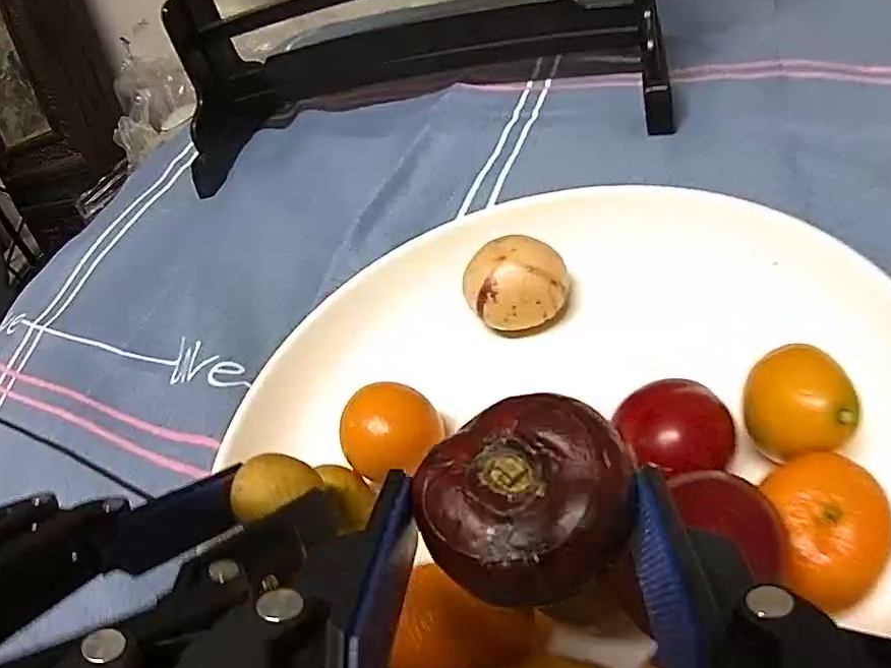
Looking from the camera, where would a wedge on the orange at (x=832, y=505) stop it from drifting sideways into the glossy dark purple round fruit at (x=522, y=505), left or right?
Left
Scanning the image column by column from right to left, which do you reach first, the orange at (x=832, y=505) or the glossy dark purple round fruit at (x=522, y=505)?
The orange
